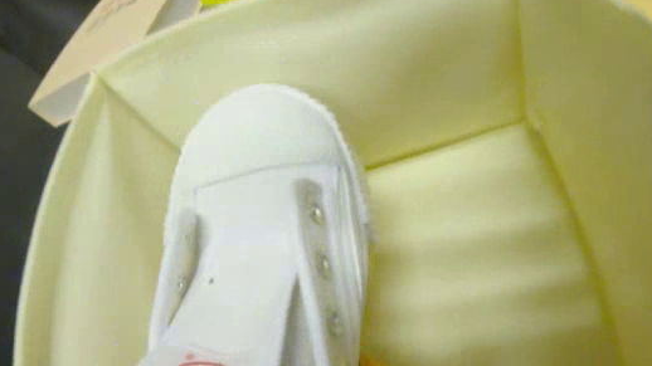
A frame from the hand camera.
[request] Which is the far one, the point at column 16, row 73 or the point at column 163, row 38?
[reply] The point at column 16, row 73.
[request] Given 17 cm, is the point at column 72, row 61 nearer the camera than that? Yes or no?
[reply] No.
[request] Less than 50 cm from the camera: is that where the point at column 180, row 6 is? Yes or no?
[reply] Yes.
